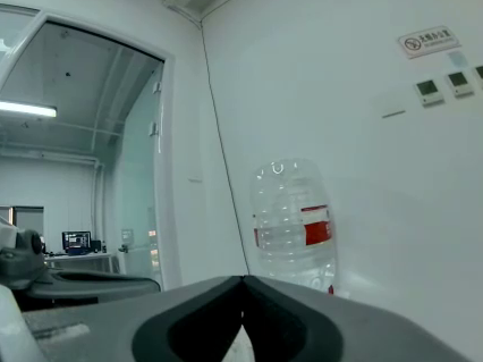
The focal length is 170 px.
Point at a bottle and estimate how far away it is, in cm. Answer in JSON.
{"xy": [291, 218], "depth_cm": 45.4}
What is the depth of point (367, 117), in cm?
51.6
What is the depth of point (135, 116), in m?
1.33
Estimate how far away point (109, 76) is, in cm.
190.3
